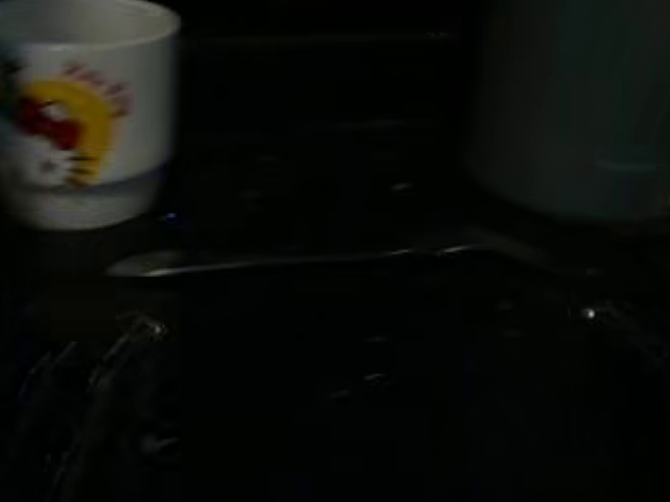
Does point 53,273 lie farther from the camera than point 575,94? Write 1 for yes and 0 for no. 0
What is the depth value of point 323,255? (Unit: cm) 34.9
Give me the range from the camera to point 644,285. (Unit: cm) 35.7
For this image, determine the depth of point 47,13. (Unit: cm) 34.3
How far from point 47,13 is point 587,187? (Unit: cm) 25.3
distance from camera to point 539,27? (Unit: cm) 35.9
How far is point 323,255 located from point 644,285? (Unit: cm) 13.7
